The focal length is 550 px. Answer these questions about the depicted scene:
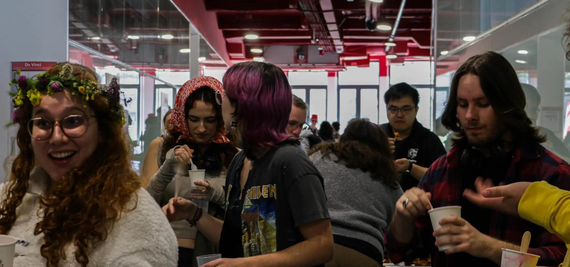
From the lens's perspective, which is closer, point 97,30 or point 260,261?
point 260,261

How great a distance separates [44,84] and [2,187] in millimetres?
372

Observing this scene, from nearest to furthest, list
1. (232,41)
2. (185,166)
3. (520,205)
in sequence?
1. (520,205)
2. (185,166)
3. (232,41)

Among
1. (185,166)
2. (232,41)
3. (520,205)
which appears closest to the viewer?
(520,205)

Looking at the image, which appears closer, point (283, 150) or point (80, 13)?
point (283, 150)

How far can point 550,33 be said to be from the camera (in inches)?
119

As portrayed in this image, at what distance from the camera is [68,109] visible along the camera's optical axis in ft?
5.24

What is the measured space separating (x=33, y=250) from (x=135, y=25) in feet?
17.0

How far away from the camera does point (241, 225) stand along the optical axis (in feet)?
6.14

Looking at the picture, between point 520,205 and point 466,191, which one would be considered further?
point 466,191

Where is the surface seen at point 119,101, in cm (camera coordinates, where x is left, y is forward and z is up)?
(52, 176, 10)

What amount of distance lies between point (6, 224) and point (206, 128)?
1.22m

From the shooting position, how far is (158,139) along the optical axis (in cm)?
300

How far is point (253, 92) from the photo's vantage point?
1821 millimetres

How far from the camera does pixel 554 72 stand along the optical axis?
2977 mm

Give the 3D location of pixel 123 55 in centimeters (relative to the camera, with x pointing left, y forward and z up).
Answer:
(171, 585, 82)

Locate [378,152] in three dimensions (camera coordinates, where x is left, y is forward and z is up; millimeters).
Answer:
(-504, 3010, -103)

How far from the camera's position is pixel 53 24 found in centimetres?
430

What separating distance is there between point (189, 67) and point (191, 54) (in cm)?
53

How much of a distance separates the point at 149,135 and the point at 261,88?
5319mm

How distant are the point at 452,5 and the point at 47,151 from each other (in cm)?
488

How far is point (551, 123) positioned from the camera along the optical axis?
3.00m

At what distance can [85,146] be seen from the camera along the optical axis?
5.28 feet
